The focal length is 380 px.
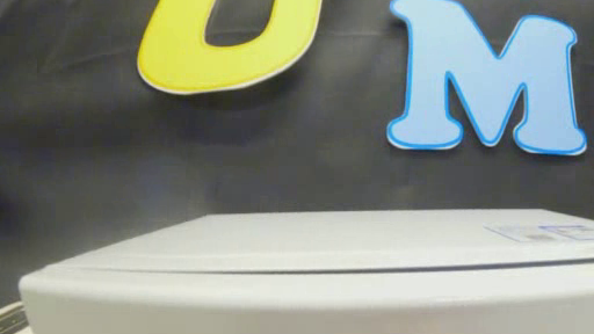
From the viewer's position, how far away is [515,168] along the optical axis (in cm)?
53.3

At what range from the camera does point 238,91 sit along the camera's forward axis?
0.559 metres

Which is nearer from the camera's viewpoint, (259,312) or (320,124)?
(259,312)

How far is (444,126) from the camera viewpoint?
0.552 metres

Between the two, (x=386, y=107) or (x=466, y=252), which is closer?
(x=466, y=252)

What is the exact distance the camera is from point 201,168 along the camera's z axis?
1.814 feet

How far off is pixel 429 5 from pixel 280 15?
253 mm

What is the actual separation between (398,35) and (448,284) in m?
0.543

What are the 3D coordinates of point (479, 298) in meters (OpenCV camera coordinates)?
(0.065, 0.054, 0.115)

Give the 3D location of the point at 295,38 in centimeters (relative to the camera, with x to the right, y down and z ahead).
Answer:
(-1.8, -23.0, 56.5)

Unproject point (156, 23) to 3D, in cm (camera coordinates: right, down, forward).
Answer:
(-27.5, -29.3, 59.0)

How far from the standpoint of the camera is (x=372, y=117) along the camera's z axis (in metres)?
0.557

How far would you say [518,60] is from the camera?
1.828 ft

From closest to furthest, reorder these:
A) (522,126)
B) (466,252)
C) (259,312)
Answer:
(259,312), (466,252), (522,126)

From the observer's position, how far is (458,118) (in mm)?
557

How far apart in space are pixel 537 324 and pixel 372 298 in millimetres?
68

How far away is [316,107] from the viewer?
0.559 metres

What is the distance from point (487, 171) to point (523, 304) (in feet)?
1.589

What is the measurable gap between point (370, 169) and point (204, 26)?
0.398 metres

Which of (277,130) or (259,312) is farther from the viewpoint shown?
(277,130)

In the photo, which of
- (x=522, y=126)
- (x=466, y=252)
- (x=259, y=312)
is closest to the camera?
(x=259, y=312)

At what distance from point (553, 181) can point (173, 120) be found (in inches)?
24.99

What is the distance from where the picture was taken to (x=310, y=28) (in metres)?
0.567
